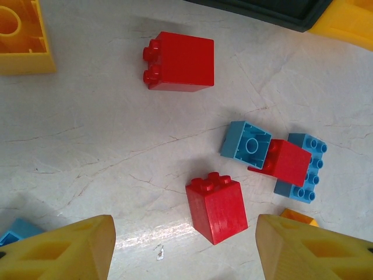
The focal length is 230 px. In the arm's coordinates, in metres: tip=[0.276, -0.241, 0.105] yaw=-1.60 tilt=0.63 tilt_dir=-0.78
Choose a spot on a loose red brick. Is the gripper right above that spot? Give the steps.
Loose red brick: pixel (217, 207)
Going straight down, the gripper lands at: (132, 187)
Offset right in the picture ≈ 0.052 m
Offset up in the picture ≈ -0.014 m
Picture right, in the arm's axes = (cos(yaw), sin(yaw)) = (cos(-1.60), sin(-1.60)) = (-0.029, -1.000)
Picture up, in the arm's axes = (-sin(yaw), cos(yaw)) = (1.000, -0.029)
Move = offset right * picture right + offset up * picture up = 0.052 * (-0.029, -1.000) + (-0.014) * (1.000, -0.029) = (-0.016, -0.052) m
Goal = tip + move = (0.276, -0.241) + (-0.016, -0.052) = (0.260, -0.293) m
Length of the move = sqrt((-0.016)^2 + (-0.052)^2) = 0.054 m
Lined up (within 0.02 m)? 0.054 >= 0.02, so no
